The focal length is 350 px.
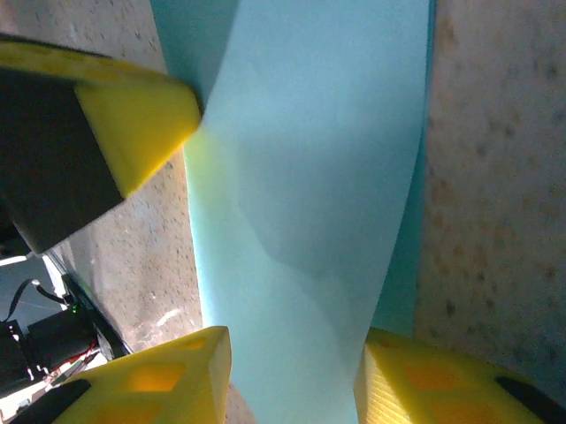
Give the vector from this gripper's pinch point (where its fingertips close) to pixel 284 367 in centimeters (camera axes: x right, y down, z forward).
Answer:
(-0.1, 2.7, 4.7)

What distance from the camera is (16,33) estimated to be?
279mm

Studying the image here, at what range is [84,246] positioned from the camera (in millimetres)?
357

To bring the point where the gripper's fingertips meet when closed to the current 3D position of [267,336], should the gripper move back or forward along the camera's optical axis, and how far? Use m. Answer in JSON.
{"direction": "forward", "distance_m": 0.048}

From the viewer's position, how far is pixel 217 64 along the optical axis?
0.109m

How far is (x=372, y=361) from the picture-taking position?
0.237 feet

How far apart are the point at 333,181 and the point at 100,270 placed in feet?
1.051

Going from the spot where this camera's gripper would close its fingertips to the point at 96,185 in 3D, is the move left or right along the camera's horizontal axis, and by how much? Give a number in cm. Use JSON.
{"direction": "left", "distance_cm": 5.6}

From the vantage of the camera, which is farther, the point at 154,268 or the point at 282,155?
the point at 154,268

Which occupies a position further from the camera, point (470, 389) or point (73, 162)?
point (73, 162)

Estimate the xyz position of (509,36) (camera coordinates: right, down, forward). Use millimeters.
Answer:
(36, -29, 55)

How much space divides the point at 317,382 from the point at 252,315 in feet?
0.121

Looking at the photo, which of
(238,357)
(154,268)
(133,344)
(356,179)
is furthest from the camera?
(133,344)

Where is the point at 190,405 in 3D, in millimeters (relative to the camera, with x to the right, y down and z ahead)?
(-17, 34, 61)

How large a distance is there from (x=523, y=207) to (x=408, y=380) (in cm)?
3.8

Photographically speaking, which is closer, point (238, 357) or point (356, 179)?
point (356, 179)

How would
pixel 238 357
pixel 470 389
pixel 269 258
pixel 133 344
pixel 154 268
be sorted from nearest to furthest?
pixel 470 389 < pixel 269 258 < pixel 238 357 < pixel 154 268 < pixel 133 344

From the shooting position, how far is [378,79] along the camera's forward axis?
0.240 feet

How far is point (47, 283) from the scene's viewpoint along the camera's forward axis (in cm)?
68.9

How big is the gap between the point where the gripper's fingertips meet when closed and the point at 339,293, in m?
0.021

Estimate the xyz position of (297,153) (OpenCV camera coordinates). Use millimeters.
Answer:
(4, -17, 97)

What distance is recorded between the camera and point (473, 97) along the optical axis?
0.061m

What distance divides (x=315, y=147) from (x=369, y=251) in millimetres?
31

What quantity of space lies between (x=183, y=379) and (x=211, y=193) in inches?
3.18

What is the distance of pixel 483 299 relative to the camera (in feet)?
0.236

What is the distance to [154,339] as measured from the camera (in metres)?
0.274
